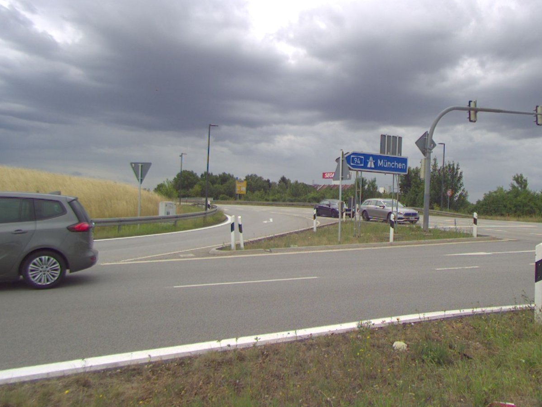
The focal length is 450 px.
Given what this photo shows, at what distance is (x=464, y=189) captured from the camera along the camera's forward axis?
160ft

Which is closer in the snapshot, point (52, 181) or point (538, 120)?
point (538, 120)

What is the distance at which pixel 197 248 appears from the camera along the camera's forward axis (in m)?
13.4

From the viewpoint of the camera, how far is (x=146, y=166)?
22.3 m

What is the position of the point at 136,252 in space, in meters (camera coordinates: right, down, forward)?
(-3.67, 1.31, 12.69)

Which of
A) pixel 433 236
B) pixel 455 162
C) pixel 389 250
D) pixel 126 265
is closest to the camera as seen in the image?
pixel 126 265

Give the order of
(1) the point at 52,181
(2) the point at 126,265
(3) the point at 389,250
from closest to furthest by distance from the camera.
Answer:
(2) the point at 126,265, (3) the point at 389,250, (1) the point at 52,181

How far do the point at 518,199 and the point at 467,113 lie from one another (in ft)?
84.7

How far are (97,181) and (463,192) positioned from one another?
37410 millimetres

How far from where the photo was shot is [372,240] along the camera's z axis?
15.0 metres

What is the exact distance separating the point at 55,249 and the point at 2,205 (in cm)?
110

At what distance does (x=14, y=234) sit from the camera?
775 centimetres

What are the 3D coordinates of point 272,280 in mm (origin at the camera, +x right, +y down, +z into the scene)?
(49, 1374, 8258)

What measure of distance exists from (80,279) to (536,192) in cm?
4575

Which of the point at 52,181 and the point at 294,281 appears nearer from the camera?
the point at 294,281

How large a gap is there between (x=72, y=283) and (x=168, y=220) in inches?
610

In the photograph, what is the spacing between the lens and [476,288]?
7.46 metres

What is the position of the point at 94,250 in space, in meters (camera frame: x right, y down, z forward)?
(-3.15, 0.81, 8.32)

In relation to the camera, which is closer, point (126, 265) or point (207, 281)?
point (207, 281)

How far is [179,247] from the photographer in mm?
13746

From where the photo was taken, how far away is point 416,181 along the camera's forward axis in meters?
55.4

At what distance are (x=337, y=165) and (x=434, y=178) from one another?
1525 inches

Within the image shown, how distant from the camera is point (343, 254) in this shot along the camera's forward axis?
12.3m
